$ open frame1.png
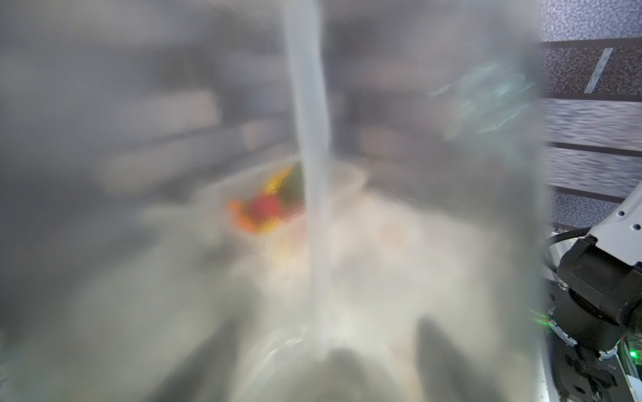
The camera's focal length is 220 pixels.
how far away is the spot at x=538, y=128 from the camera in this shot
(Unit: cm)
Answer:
Depth: 49.4 centimeters.
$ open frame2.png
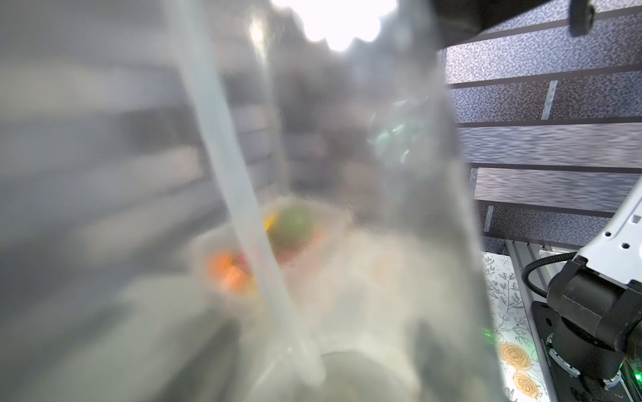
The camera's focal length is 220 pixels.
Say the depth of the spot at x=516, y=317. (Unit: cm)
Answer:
Around 39.6 centimeters.
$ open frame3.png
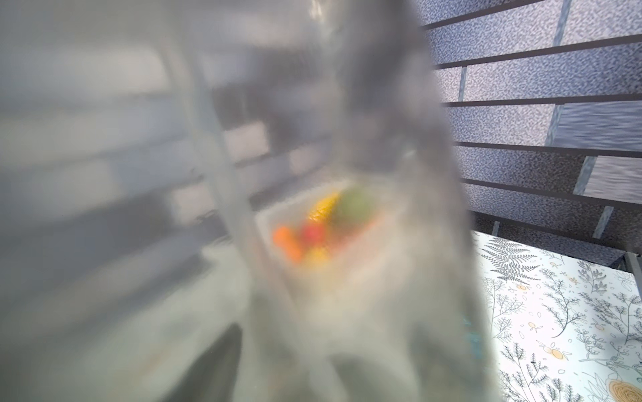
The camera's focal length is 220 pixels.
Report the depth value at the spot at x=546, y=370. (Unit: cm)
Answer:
29.9 centimeters, roughly.
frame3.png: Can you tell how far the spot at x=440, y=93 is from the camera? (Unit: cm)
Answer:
58.1 centimeters from the camera.
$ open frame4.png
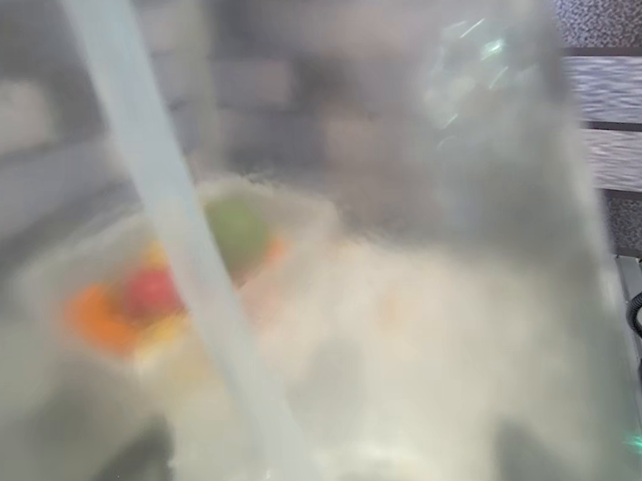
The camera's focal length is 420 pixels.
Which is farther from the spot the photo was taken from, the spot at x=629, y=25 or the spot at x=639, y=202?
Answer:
The spot at x=639, y=202 sits farther back.
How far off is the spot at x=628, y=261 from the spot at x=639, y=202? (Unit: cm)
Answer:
8.5 centimeters
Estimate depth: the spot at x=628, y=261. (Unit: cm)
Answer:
The depth is 61.6 centimeters.
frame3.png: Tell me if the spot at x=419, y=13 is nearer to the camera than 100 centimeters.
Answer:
Yes.
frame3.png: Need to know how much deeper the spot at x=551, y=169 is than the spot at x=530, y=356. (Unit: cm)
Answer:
17.3 centimeters behind.
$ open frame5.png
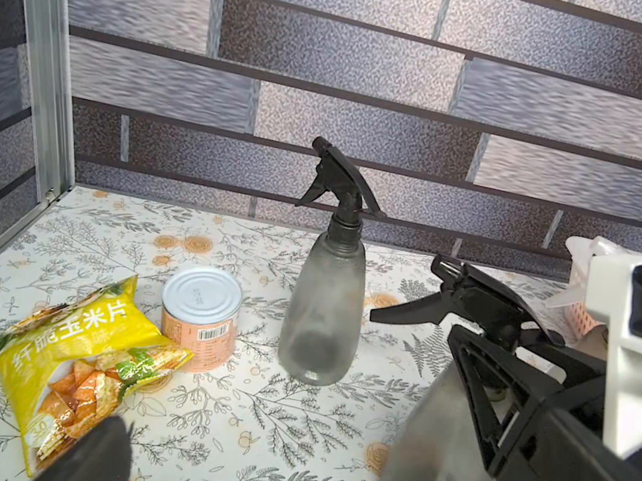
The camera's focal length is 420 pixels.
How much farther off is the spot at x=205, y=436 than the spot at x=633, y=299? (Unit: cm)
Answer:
Looks like 18.4 centimeters.
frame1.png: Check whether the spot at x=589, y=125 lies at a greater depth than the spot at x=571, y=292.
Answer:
Yes.
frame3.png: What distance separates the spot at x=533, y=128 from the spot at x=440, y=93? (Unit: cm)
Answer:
The distance is about 21.2 centimeters.
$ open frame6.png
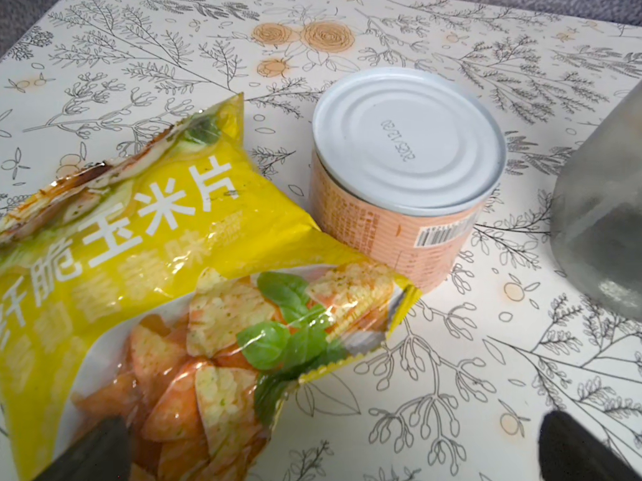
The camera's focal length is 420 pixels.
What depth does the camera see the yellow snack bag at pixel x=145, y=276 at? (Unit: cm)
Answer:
About 13.5 centimeters from the camera.
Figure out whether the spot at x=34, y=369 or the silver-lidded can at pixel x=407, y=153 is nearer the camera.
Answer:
The spot at x=34, y=369, it seems.
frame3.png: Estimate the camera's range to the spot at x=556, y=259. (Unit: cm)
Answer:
About 45.7 centimeters from the camera.
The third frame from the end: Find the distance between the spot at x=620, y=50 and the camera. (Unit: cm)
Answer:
Depth: 51.1 centimeters.
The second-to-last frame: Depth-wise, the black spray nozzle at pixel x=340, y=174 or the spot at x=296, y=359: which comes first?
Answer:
The black spray nozzle at pixel x=340, y=174 is closer to the camera.
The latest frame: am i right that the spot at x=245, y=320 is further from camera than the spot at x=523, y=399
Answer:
No.
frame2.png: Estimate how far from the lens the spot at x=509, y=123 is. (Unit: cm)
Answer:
I'd say 51.1 centimeters.
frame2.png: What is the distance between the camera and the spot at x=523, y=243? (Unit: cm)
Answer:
Looks like 57.8 centimeters.
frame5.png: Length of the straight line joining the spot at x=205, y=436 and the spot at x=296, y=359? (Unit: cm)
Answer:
It's about 10.0 centimeters.
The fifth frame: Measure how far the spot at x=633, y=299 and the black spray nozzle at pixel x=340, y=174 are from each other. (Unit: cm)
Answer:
Close to 22.9 centimeters.
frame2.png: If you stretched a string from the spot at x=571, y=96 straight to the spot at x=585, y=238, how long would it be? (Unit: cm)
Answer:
approx 30.5 centimeters
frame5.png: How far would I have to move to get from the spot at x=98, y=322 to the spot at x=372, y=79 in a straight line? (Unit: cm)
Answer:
Around 44.5 centimeters, point to point.
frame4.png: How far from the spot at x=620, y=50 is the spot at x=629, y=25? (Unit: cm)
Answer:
About 3.0 centimeters apart.
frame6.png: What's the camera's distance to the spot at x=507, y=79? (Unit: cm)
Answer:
I'd estimate 28.5 centimeters.
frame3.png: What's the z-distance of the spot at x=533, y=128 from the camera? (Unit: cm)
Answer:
The camera is 48.5 centimeters from the spot at x=533, y=128.
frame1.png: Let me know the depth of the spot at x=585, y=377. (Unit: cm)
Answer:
The spot at x=585, y=377 sits about 28.5 centimeters away.
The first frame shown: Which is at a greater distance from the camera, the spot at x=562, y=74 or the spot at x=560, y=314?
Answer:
Probably the spot at x=562, y=74.
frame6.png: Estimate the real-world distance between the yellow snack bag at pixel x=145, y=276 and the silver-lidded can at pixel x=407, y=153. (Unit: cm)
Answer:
Around 9.7 centimeters.
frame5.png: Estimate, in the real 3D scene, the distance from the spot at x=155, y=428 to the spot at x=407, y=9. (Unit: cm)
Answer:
53.7 centimeters or so.
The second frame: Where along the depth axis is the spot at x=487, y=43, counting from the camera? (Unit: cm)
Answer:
The camera is 48.3 centimeters from the spot at x=487, y=43.
